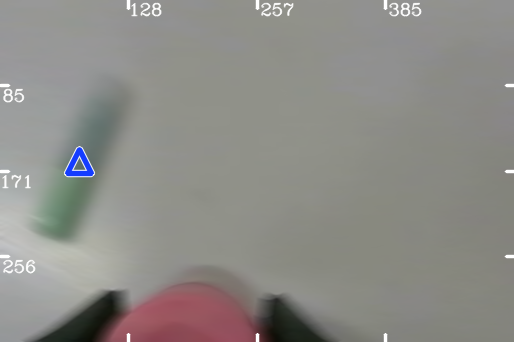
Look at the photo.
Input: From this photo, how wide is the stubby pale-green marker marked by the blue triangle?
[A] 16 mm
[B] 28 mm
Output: [B]
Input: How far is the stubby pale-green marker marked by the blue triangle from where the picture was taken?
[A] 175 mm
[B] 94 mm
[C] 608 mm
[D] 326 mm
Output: [D]
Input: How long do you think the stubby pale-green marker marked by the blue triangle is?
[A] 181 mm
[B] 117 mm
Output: [B]
